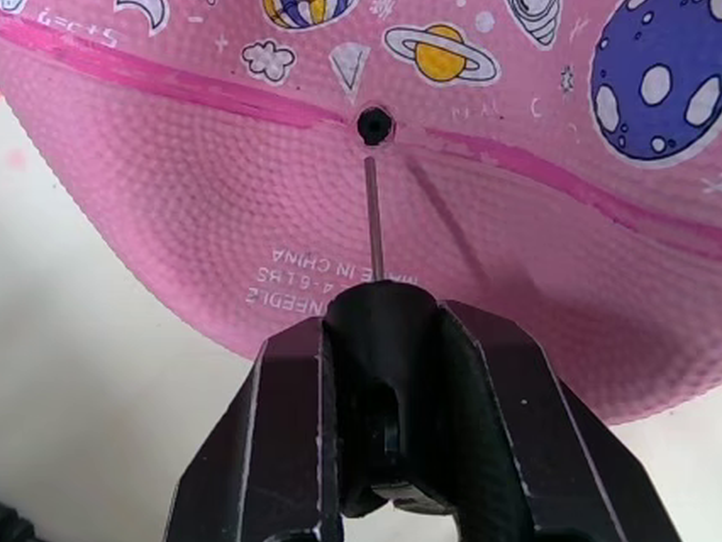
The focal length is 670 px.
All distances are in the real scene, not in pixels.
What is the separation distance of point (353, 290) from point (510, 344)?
0.026m

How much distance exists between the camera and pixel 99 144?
0.362 ft

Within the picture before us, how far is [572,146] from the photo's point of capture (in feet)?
0.342

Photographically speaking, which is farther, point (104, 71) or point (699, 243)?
point (104, 71)

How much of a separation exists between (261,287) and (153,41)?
46 millimetres

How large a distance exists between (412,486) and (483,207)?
0.058 m

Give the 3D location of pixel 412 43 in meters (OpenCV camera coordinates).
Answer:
(0.009, -0.041, 0.122)

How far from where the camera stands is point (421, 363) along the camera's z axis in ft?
0.284

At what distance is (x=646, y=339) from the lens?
3.68 inches

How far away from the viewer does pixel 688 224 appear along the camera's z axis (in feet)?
0.276

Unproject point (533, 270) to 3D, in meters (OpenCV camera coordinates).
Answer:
(0.029, 0.000, 0.113)

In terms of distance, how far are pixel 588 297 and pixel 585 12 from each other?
4.2 cm

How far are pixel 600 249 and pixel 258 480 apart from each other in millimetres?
62

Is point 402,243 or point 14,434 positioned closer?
point 402,243

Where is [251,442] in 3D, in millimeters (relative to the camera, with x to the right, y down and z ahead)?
(-11, 17, 66)

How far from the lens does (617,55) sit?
9.4 centimetres

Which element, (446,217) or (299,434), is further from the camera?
(446,217)

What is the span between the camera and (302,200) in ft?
0.408

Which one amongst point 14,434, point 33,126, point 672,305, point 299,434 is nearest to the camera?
point 299,434

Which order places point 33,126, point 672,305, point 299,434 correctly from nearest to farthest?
1. point 299,434
2. point 672,305
3. point 33,126

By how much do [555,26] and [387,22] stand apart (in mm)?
30

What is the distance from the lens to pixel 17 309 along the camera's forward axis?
0.194 meters

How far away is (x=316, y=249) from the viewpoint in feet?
0.407
